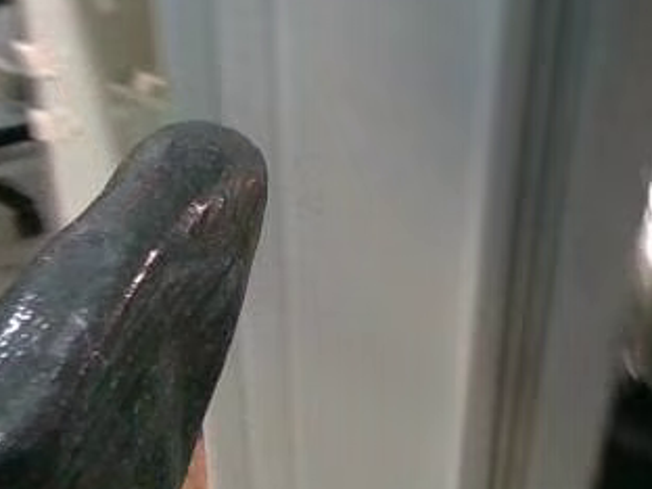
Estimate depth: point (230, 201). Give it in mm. 89 mm.
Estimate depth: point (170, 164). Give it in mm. 88 mm.
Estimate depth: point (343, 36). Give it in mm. 152 mm.
